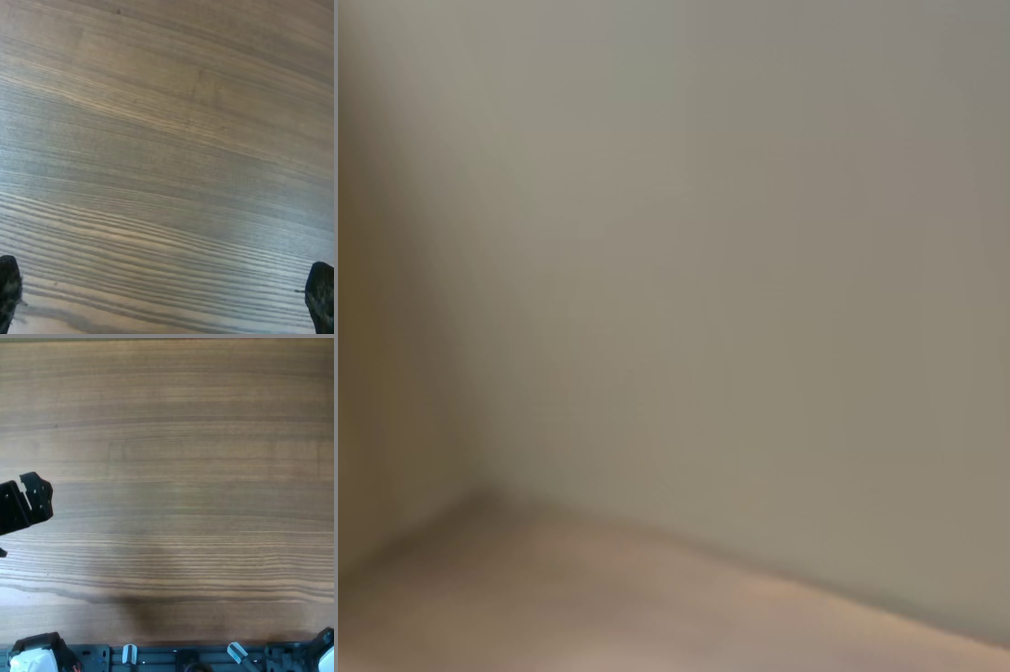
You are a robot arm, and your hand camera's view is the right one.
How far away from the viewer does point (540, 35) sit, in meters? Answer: 0.924
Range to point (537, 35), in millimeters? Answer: 924
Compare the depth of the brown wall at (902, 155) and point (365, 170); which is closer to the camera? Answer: brown wall at (902, 155)
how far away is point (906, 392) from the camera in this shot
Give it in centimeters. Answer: 85.8
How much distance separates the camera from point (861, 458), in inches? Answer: 36.0
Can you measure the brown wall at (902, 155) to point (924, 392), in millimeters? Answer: 174
